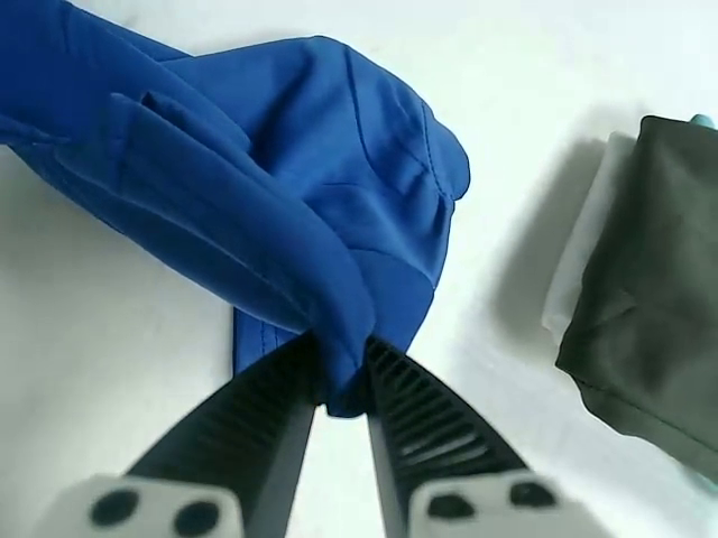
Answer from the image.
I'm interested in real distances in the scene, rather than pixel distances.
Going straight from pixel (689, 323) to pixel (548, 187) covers 99 mm.
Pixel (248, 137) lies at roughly 208 mm from the camera.
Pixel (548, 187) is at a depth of 269 mm.
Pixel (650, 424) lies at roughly 195 mm from the camera.
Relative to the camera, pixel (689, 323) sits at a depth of 202 mm.
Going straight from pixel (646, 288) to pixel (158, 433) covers 207 mm.
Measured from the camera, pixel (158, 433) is 206 mm away.
